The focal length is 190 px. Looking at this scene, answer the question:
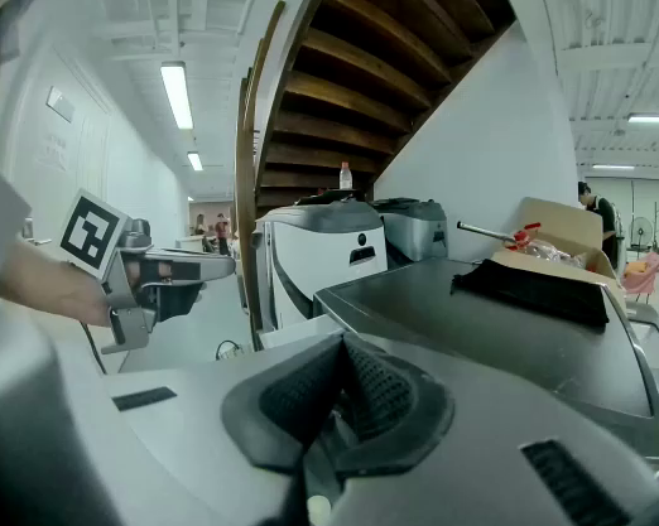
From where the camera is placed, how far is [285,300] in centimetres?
82.2

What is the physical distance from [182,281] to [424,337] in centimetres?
31.3

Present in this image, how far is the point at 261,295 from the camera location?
3.510ft

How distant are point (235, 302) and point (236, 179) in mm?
1544

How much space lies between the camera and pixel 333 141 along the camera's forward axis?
51.77 inches

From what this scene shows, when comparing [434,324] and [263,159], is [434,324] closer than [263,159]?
Yes

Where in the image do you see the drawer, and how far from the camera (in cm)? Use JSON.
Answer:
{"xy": [287, 333], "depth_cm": 37.6}

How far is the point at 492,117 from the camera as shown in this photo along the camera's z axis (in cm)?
84.2

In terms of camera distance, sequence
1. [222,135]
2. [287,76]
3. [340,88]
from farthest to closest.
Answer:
[222,135] → [340,88] → [287,76]

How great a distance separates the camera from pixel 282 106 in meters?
1.002

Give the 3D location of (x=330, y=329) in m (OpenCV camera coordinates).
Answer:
(0.000, 0.139, 0.392)

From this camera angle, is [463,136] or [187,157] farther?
[187,157]

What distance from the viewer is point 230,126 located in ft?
8.024

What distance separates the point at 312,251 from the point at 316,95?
0.992 metres

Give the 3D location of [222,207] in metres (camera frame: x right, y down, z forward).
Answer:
(-2.537, -1.250, 4.116)

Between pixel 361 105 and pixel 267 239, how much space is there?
113.8cm

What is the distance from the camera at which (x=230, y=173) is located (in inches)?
154.52

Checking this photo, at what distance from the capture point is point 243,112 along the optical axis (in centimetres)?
132.0
